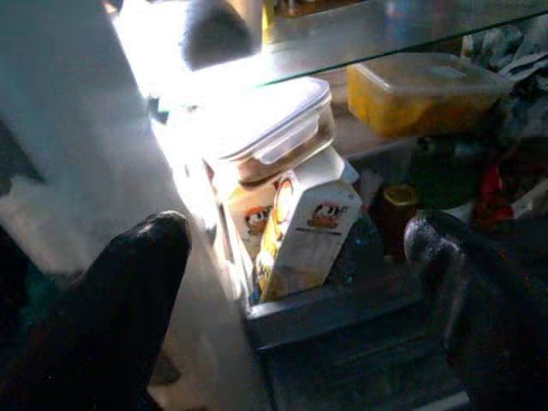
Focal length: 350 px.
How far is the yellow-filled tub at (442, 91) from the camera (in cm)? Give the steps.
True size ≈ 17.6 cm
Edges: (347, 99), (511, 86)
Apparent size = √((511 - 347)² + (99 - 86)²) = 165 px
Depth = focal length · true size / apparent size = 350 · 17.6 / 165 = 37.3 cm
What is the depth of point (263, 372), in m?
0.448
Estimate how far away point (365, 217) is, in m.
0.406
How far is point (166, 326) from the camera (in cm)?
8.7
